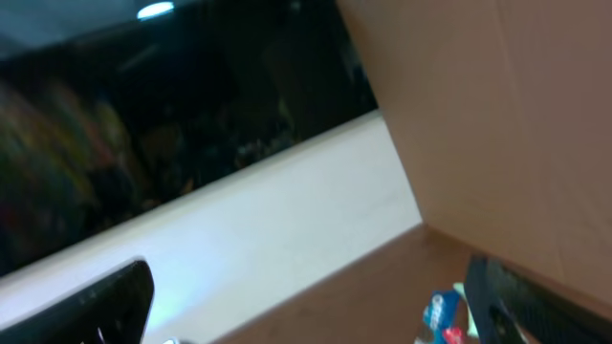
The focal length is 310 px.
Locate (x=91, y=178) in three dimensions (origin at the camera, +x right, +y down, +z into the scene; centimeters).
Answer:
(-51.5, 1.8, 74.8)

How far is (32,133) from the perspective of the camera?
712mm

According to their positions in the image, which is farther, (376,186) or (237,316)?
(376,186)

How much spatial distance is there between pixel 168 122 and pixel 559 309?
33.03 inches

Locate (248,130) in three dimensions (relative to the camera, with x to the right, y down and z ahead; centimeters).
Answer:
(-14.9, -10.9, 84.0)

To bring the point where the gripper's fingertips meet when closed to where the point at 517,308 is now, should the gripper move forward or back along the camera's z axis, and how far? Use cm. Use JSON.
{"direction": "back", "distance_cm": 2.3}

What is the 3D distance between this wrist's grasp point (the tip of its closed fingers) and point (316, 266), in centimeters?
82.9

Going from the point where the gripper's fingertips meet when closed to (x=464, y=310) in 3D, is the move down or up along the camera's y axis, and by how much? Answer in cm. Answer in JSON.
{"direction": "down", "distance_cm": 24.9}

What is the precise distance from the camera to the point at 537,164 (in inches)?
21.07

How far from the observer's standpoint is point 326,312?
77.1 centimetres

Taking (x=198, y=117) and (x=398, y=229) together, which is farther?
(x=398, y=229)

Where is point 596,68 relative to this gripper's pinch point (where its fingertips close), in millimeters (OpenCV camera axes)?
(377, -167, 301)

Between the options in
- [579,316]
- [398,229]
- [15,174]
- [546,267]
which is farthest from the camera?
[398,229]

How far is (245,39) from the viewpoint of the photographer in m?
0.823

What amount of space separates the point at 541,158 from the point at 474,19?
0.854ft

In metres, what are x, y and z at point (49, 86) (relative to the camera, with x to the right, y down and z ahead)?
(-0.593, -0.197, 0.716)

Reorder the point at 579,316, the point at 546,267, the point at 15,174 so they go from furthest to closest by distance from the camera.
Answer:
the point at 15,174
the point at 546,267
the point at 579,316

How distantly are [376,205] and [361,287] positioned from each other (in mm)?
239

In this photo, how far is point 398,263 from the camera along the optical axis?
0.845 meters

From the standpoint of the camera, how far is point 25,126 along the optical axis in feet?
2.323

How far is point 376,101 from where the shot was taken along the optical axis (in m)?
0.912

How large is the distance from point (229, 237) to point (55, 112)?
504 millimetres

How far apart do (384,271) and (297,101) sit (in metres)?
0.523

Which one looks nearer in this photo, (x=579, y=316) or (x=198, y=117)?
(x=579, y=316)

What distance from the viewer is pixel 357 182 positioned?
35.25 inches

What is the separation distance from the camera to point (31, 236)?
2.373 feet

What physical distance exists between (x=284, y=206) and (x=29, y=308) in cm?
62.2
